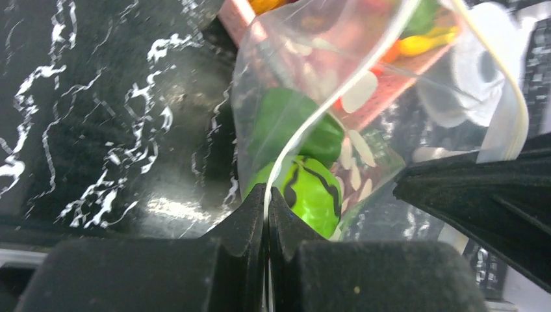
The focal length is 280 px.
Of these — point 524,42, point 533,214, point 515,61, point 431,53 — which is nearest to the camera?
point 533,214

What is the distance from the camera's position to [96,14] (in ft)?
0.919

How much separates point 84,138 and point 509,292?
95.7 centimetres

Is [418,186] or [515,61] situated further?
[515,61]

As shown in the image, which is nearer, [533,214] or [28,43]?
[533,214]

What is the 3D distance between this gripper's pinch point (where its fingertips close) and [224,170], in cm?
20.7

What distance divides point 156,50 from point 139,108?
6.6cm

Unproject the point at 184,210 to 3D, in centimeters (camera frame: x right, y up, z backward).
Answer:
(-10.1, -6.2, -33.3)

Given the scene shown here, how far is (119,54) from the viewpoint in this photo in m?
0.292

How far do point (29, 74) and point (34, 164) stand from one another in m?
0.085

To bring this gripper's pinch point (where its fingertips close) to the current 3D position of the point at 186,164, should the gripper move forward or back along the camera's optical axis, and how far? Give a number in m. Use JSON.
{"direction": "forward", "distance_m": 0.180}

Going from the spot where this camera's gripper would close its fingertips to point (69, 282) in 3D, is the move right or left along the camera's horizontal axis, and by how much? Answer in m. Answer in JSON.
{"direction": "left", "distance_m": 0.019}

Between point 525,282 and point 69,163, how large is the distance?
0.962 m

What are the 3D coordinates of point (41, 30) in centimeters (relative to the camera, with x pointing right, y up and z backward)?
(-21.7, 12.1, -26.3)

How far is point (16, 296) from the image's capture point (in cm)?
26.8

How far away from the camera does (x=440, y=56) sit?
1.361ft

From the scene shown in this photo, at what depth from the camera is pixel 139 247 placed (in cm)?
3.3

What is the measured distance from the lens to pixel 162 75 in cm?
31.1

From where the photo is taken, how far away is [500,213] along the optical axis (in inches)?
4.58

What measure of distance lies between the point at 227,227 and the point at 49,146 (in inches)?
10.86

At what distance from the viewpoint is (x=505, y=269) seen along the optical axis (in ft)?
2.144

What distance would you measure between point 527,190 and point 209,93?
0.299 metres

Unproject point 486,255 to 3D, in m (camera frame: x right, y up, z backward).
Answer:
(0.480, -0.214, -0.615)

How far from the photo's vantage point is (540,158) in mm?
105

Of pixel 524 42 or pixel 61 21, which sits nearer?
pixel 61 21

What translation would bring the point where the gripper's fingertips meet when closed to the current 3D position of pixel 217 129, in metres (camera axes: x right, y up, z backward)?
(-0.062, 0.054, -0.192)

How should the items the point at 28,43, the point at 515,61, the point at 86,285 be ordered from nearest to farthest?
the point at 86,285, the point at 28,43, the point at 515,61
